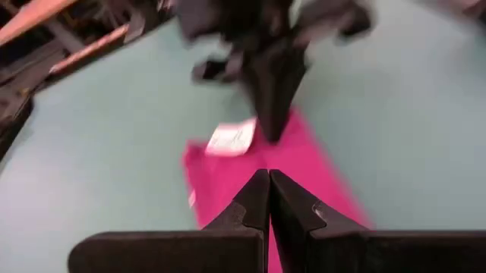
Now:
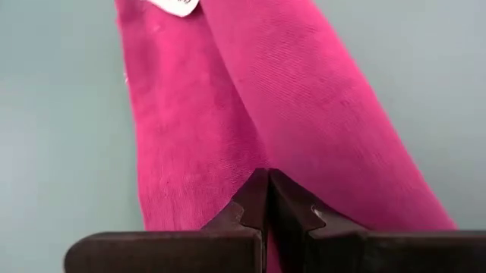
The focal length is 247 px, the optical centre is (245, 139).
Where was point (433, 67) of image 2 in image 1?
[413, 201]
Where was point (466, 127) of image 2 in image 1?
hidden
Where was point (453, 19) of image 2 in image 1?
[428, 169]
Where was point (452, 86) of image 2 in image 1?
[424, 217]
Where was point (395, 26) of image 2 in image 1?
[389, 170]
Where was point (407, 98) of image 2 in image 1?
[394, 222]
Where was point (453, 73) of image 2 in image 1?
[426, 207]
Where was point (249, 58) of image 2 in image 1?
hidden
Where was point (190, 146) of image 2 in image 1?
hidden
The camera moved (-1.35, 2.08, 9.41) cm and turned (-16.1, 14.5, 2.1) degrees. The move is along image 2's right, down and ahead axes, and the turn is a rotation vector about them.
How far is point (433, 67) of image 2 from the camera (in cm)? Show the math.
Same point in image 1: (413, 201)
Lens distortion: small
Corrected for the turn = (413, 201) rotated by (16.1, -14.5, -2.1) degrees = (331, 123)
Shift in x = 331 − 433 = -102 px
Pixels from centre = 331 − 245 = 86 px
Depth = (focal length × move right − pixels from centre × move ahead) ÷ shift = (247 × (-1.35) − 86 × 9.41) ÷ (-102) = (-333.45 − 809.26) ÷ (-102) = -1142.71 ÷ (-102) = 11.2 cm
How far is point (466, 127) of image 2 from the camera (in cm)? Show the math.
Same point in image 1: hidden, so can't triangulate
Depth ≈ 9.9 cm
